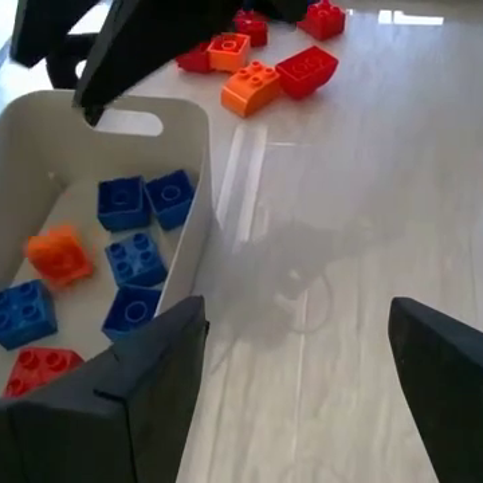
Query: From where the camera stands, is the small blue brick @ (23, 322) or the red block @ (306, 71) closer?
Result: The small blue brick.
Query: Tell me how wide the orange brick @ (252, 87) is.
Result: 3.7 cm.
Query: What is the maximum extent of the orange brick @ (252, 87)?
Result: 5.2 cm.
Query: What's the overall length of the red block @ (306, 71)?
Result: 5.5 cm.
